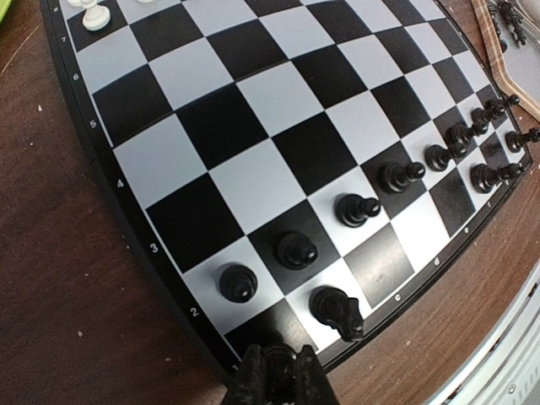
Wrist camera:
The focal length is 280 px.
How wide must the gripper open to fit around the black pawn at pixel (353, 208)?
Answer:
approximately 0.014 meters
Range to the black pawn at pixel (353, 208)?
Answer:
approximately 0.121 meters
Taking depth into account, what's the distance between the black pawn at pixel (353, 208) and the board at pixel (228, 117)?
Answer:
approximately 0.068 meters
